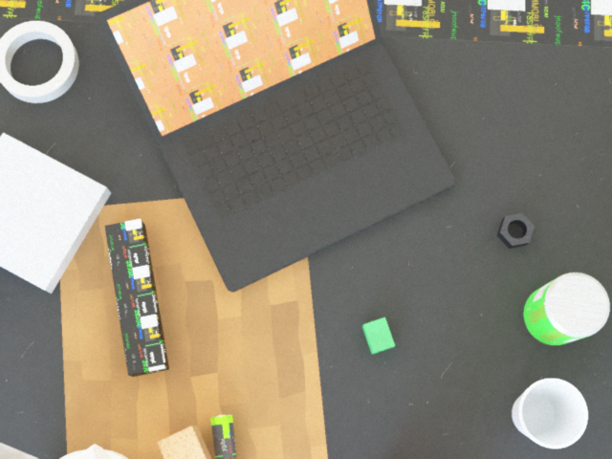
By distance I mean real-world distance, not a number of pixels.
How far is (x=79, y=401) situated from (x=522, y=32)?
123.0 centimetres

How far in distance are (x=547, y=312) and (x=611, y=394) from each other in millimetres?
172

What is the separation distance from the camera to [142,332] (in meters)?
1.109

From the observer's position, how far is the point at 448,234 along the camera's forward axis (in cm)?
117.4

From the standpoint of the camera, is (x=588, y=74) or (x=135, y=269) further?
(x=588, y=74)

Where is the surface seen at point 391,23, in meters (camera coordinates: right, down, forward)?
(0.177, -0.427, 1.911)

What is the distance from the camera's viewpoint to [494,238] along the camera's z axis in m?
1.173

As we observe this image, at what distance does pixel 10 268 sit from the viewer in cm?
113.1

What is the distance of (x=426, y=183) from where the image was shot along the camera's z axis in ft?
3.855

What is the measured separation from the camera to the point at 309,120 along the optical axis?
46.88 inches

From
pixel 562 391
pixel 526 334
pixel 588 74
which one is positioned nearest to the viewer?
pixel 562 391

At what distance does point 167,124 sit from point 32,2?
90.9cm

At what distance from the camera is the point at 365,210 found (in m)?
1.167

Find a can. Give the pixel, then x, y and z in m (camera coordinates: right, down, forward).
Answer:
(567, 309), at (0.296, 0.090, 1.044)

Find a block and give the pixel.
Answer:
(378,336)

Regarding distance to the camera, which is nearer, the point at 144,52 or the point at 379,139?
the point at 144,52

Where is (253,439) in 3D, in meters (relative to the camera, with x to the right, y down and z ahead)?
(-0.063, 0.254, 1.118)

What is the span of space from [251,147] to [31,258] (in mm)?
307

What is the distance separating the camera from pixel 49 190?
1.152m
